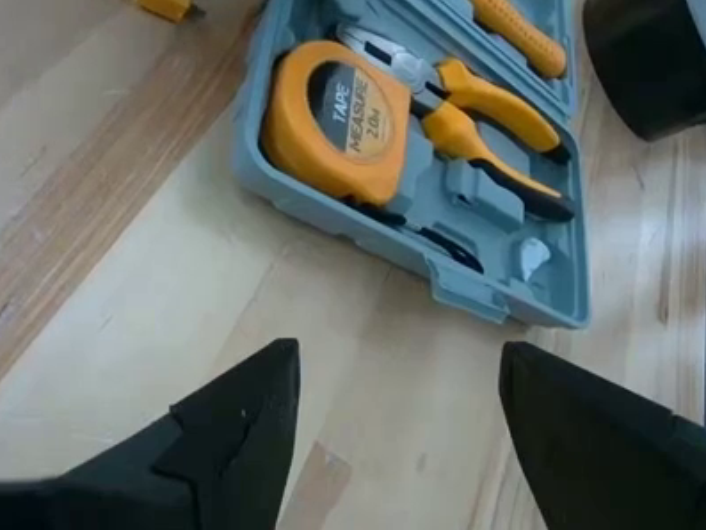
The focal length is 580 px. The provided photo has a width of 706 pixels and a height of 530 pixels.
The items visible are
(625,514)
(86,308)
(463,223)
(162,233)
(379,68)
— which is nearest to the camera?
(625,514)

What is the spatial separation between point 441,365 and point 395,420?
0.124 ft

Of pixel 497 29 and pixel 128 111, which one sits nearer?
pixel 128 111

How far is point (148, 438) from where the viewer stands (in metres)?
0.066

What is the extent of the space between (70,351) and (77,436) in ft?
0.076

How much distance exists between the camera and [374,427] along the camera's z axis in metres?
0.219

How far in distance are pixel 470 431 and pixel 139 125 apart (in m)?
0.181

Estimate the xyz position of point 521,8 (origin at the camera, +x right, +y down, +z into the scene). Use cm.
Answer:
(11.0, -16.7, 37.1)

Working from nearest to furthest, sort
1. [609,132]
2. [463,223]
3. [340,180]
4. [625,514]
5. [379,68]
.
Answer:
[625,514]
[340,180]
[379,68]
[463,223]
[609,132]

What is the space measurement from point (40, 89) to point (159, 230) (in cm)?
5.3

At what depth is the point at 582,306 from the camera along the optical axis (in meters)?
0.290

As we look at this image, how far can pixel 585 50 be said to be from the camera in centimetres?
44.6

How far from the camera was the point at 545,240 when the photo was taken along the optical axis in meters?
0.309

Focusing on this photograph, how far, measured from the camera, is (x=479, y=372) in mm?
266

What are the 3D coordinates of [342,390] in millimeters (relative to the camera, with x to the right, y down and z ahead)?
(-4, 46, 214)

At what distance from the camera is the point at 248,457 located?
2.84 inches

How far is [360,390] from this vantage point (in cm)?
21.9

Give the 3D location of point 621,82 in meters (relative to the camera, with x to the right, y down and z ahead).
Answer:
(0.208, -0.141, 0.440)

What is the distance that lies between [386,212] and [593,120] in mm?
262

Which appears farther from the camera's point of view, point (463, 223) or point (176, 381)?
point (463, 223)

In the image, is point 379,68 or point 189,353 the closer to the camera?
point 189,353

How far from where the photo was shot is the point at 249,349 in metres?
0.194

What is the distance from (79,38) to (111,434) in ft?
0.405
